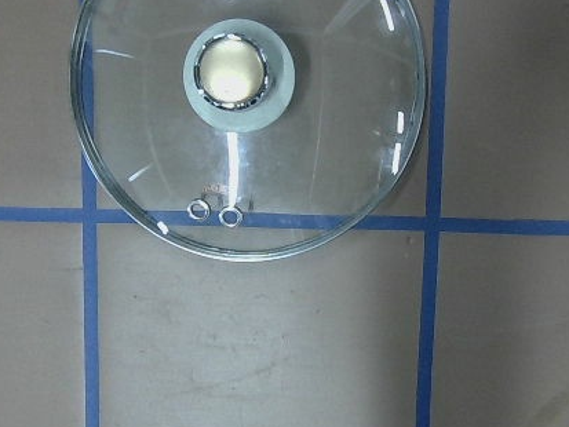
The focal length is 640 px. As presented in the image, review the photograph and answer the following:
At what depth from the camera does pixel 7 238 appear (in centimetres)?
46.2

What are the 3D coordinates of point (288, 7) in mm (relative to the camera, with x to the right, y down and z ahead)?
(3, -138, 429)

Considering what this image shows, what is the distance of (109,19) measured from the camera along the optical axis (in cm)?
44.0

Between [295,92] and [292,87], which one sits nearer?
[292,87]

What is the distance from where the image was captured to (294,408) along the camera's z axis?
0.46 m

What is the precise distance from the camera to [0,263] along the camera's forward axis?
0.47 m

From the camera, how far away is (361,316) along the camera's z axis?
446 millimetres

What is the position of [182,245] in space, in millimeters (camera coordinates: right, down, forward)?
(-70, 23, 446)

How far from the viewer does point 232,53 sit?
0.38 metres

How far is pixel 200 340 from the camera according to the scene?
458 mm

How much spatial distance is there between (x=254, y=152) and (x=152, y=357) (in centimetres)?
16.5

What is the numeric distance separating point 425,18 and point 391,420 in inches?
11.04

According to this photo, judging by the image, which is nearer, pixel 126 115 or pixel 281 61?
pixel 281 61

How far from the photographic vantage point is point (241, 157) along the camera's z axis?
1.451 ft

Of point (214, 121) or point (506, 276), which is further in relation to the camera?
point (506, 276)

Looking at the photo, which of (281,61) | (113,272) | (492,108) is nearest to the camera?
(281,61)

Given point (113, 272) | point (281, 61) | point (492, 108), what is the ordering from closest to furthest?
point (281, 61)
point (492, 108)
point (113, 272)

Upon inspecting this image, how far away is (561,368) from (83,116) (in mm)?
375

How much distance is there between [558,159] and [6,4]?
0.39m

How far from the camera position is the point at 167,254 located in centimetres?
45.4

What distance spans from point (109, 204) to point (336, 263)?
0.540ft

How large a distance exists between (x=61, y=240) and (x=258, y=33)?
20.2 centimetres

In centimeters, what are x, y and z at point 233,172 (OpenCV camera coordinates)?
(-3.5, -2.8, 44.4)
